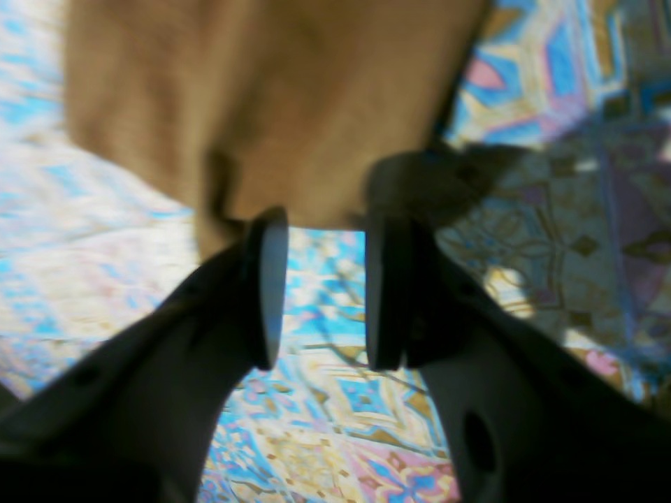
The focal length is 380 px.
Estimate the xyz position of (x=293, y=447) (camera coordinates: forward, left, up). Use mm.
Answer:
(316, 35, -165)

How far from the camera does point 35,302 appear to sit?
1.379ft

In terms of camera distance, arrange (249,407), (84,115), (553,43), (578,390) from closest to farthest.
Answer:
1. (578,390)
2. (553,43)
3. (84,115)
4. (249,407)

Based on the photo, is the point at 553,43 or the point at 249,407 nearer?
the point at 553,43

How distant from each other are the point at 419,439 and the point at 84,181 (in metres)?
0.285

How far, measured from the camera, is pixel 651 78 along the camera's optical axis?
0.362 feet

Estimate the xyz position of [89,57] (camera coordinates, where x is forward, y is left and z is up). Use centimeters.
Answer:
(20.8, 13.5, 10.6)

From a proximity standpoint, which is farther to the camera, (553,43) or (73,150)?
(73,150)

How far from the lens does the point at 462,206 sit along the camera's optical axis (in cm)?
15.5

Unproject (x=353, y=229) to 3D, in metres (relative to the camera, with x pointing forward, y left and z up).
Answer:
(0.182, -0.009, 0.011)

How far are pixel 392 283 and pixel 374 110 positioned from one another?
0.092m

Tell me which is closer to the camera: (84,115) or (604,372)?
(604,372)

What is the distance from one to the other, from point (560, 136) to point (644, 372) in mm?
106

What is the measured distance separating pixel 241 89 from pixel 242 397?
24.5 cm

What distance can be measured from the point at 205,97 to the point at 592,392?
0.188 meters

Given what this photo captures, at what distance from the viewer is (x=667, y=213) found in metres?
0.125

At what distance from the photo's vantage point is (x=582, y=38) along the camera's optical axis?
0.113 meters

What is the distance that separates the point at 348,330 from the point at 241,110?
130mm

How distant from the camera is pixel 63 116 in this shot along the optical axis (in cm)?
24.3

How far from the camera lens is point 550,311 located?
15.8 centimetres

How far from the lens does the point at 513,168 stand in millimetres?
139

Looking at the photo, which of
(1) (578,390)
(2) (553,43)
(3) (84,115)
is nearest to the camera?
(1) (578,390)

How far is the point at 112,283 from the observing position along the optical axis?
0.320 meters
